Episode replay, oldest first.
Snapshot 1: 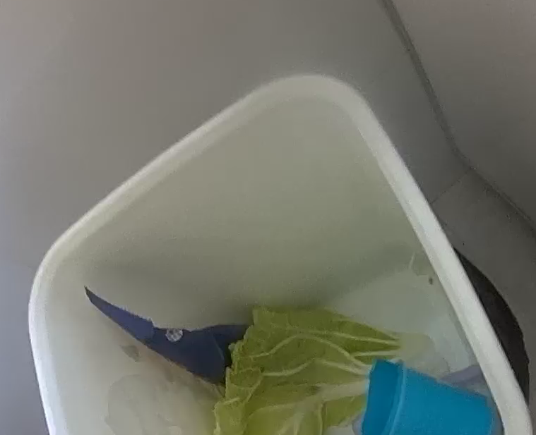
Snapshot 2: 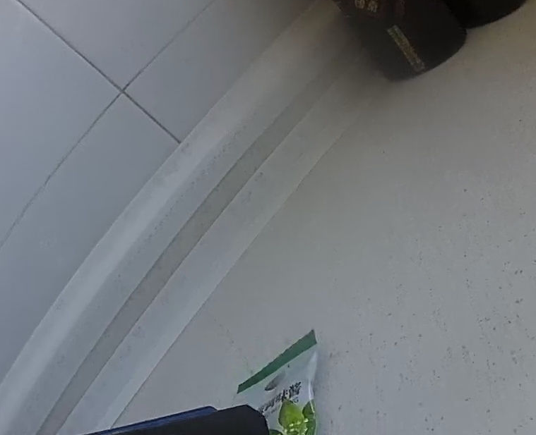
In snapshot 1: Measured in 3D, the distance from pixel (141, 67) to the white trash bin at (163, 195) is 104 mm.
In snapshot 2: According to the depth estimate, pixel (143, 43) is 295 mm from the camera.
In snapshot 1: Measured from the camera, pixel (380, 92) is 451 mm away.
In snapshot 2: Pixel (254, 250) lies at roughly 305 mm from the camera.
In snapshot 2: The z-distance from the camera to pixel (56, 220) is 288 mm.
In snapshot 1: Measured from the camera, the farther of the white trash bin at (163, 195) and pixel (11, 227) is pixel (11, 227).
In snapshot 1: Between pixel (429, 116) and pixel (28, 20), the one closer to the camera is pixel (28, 20).
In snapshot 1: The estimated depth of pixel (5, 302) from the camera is 409 mm.
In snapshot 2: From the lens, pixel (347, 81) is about 338 mm away.
